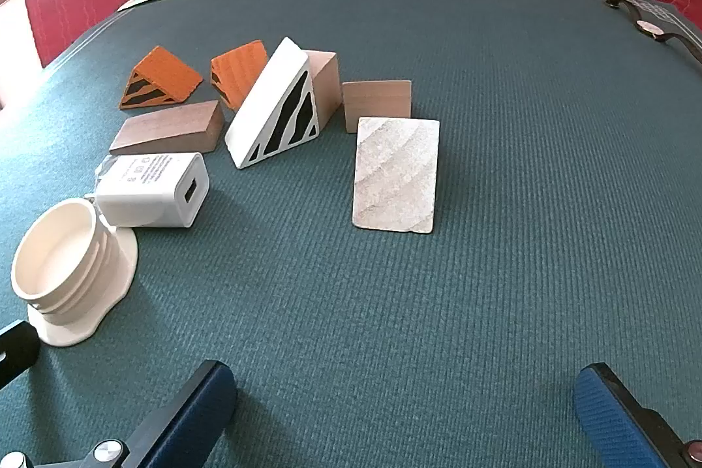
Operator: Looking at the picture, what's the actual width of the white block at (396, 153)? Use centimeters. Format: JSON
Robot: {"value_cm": 2.9}
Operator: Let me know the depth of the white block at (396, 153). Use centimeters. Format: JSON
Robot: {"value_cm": 14.2}
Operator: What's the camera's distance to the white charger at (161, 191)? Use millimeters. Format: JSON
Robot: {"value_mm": 131}
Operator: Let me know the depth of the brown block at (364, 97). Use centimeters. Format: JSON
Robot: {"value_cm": 16.8}
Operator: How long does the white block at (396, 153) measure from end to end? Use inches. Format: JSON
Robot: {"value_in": 1.6}
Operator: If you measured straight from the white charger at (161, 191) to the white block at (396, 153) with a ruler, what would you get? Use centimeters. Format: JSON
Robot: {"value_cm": 9.0}
